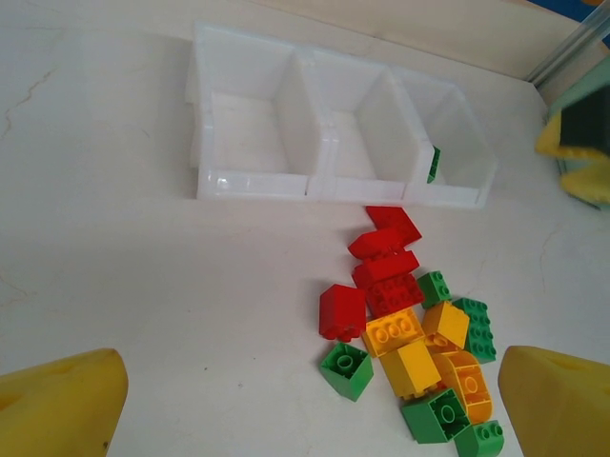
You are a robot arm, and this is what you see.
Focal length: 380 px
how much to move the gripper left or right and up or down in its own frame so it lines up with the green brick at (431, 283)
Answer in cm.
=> right 12.6 cm and down 14.7 cm
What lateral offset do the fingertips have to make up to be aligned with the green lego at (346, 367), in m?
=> right 0.031 m
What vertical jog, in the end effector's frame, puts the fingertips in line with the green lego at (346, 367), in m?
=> down 0.164 m
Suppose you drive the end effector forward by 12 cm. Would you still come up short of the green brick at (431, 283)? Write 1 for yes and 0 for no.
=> 1
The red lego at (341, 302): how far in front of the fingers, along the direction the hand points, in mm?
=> about 197 mm
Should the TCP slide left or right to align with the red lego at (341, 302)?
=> right
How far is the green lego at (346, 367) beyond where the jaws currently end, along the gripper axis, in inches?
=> about 6.3 in
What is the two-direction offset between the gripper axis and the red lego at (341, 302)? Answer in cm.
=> right 2.8 cm and down 12.8 cm
